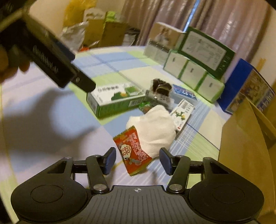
distance from the spot at (209, 129) to the red crinkly foil snack packet at (133, 153)? In cm, please. Digits only. 25.7
distance from the white folded towel at (153, 127) to the spot at (50, 63)? In cm, please. Digits only. 17.0
distance from the spot at (134, 169) to the spot at (170, 135)? In cm, please. Digits only. 7.8
distance from the spot at (152, 149) to the spot at (182, 143)? In cm, please. Digits only. 9.4
Let me know the depth of the red crinkly foil snack packet at (133, 153). In cm, please. Digits only. 17.6
Compute the depth of the white folded towel at (153, 127) in camera coordinates. In cm, please. Digits only. 20.5
Is the spot at (182, 143) set back farther from the camera than the spot at (209, 129)? (yes/no) no
The spot at (50, 63) is how far from the camera? In cm, please. Digits only. 9.7
